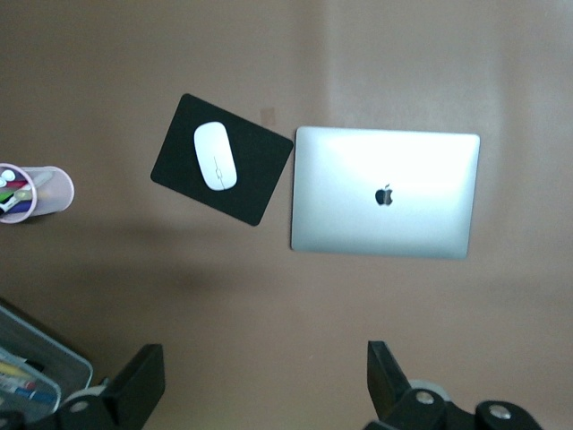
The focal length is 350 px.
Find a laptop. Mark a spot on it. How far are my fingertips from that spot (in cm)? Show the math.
Where the fingertips would meet: pixel (267, 350), depth ≈ 16.4 cm
Laptop: pixel (377, 192), depth ≈ 58.5 cm
Forward = object depth - fingertip depth = 58.5 - 16.4 = 42.1 cm
Right of the fingertips ≈ 15.9 cm
Down from the fingertips ≈ -10.7 cm
Straight-line distance = √(forward² + right² + down²) = √(42.1² + 15.9² + (-10.7)²) = 46.3 cm
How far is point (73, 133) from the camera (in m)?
0.60
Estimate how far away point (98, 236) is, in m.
0.62
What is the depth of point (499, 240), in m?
0.59
